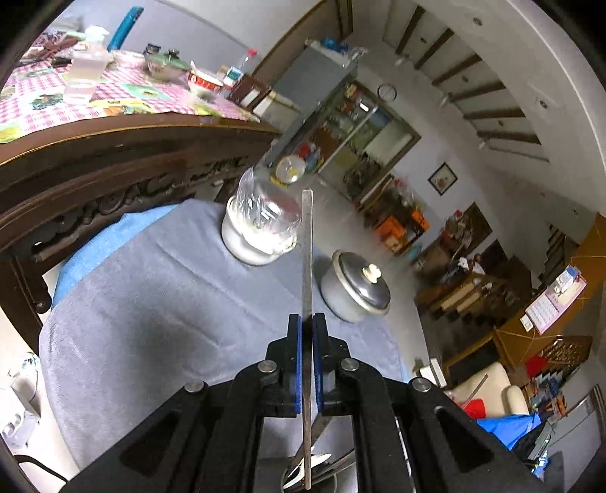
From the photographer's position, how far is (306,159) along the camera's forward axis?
393.2 centimetres

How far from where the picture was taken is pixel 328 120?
3997 millimetres

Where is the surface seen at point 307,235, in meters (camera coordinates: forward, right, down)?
(0.136, 0.003, -0.015)

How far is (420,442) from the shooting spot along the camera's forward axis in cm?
4.5

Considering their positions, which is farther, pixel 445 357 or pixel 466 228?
pixel 466 228

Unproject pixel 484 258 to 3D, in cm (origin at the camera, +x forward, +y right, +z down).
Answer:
(437.7, 438.7, -4.7)

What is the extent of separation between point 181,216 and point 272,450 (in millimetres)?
500

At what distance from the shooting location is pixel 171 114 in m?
0.325

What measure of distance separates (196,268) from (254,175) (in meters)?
0.231

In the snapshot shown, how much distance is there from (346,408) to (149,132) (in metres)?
0.410

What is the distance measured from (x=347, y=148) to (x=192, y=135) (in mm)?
4711

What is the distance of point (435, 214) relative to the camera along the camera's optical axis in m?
4.333

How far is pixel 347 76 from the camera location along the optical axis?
2139 mm

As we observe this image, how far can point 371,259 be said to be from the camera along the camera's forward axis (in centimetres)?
313.5

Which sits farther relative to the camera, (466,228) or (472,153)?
(466,228)

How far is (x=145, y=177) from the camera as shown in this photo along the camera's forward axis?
345 mm

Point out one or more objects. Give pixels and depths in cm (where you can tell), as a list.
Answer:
- lidded steel pot (356, 288): 56.7 cm
- dark carved wooden sideboard (95, 178)
- flat steel utensil handle (307, 250): 13.7 cm
- grey cloth (152, 315): 30.1 cm

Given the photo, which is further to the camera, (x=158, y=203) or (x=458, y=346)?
(x=458, y=346)
